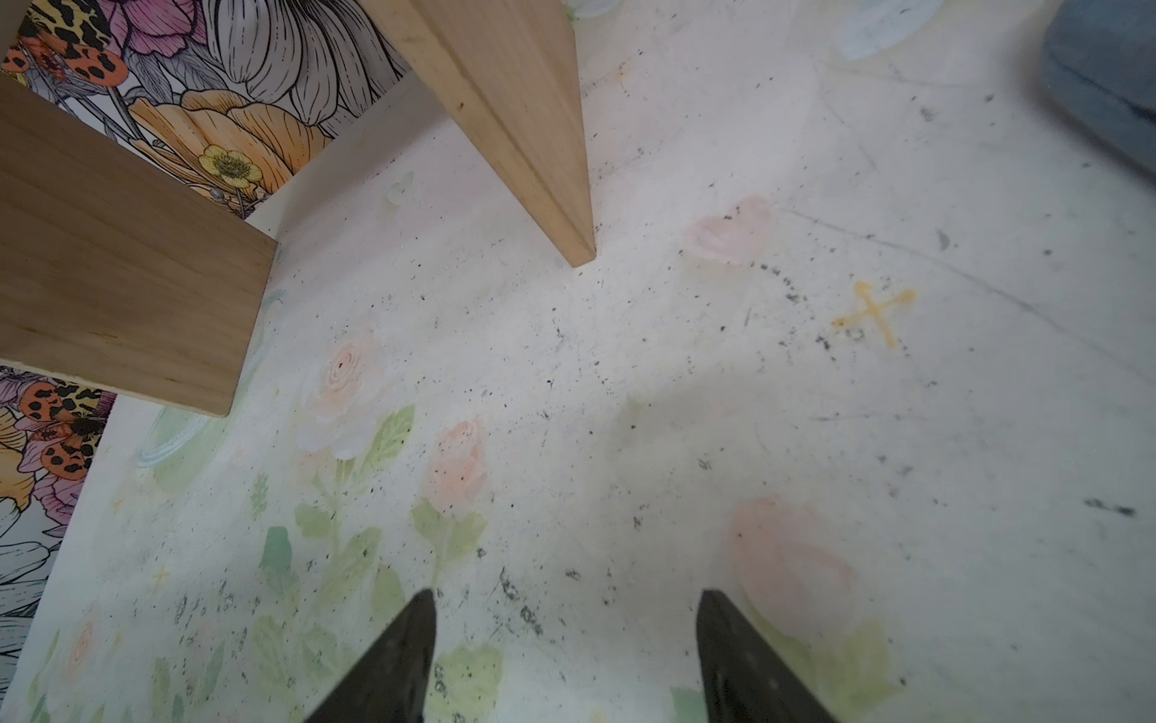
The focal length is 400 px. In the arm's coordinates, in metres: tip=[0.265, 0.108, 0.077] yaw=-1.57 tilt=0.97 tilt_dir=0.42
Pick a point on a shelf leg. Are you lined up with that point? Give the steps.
Shelf leg: at (537, 157)
Where the gripper would land if lowered straight down: (659, 592)
Offset right in the picture ≈ -0.022 m
Offset up in the picture ≈ 0.163 m
Picture right, in the arm's axes = (cos(yaw), sin(yaw)) = (cos(-1.57), sin(-1.57)) = (0.001, -1.000)
Picture up, in the arm's axes = (-sin(yaw), cos(yaw)) = (1.000, 0.001)
Move = offset right × picture right + offset up × picture up = -0.022 × (0.001, -1.000) + 0.163 × (1.000, 0.001) = (0.163, 0.022) m
Target = tip + move = (0.265, 0.108) + (0.163, 0.022) = (0.428, 0.130) m
Length of the move = √(0.163² + 0.022²) = 0.164 m
Lined up (within 0.02 m)? 0.164 ≥ 0.02, so no
